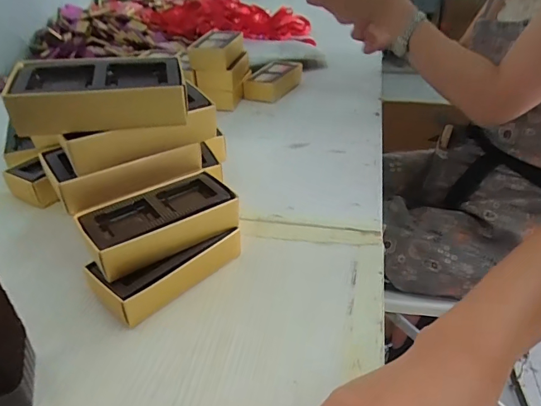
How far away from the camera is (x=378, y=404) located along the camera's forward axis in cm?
18.8

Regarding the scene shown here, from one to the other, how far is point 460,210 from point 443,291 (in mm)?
145

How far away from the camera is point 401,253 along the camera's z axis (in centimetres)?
71.4

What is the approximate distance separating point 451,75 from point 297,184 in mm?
278

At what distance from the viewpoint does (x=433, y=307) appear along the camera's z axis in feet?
2.38

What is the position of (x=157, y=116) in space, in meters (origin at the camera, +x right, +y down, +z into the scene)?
(-0.081, -0.062, 0.311)

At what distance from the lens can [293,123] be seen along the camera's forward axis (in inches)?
24.11

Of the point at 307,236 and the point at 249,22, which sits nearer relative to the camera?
the point at 307,236

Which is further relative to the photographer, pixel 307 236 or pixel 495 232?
pixel 495 232

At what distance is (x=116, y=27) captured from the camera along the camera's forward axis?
3.096 ft

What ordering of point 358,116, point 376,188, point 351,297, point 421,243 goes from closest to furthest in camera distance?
1. point 351,297
2. point 376,188
3. point 358,116
4. point 421,243

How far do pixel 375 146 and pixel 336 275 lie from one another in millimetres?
249

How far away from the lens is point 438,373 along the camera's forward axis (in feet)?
0.66

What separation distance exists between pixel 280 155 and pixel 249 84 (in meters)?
0.20

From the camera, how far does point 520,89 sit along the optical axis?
57.9 centimetres

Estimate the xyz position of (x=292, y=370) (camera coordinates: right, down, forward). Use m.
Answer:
(0.015, 0.114, 0.284)

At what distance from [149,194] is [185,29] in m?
0.75

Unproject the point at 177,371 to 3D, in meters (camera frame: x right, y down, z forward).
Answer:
(-0.064, 0.115, 0.288)

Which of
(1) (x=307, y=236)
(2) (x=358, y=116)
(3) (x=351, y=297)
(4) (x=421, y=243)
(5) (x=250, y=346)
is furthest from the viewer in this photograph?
(4) (x=421, y=243)

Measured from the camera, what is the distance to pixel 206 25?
94.2 cm

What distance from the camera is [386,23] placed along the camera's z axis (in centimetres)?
66.5

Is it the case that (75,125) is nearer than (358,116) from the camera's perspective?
Yes

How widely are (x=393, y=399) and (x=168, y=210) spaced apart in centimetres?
22.3
